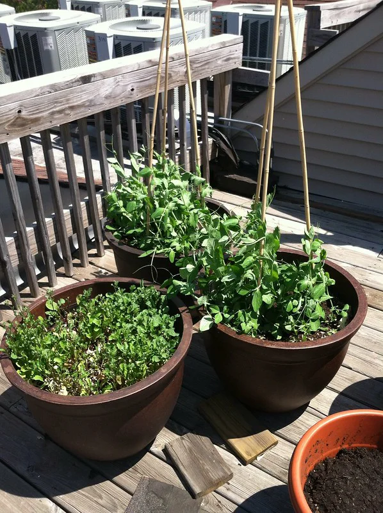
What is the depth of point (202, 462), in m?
1.768
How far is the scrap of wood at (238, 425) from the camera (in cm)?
191.1
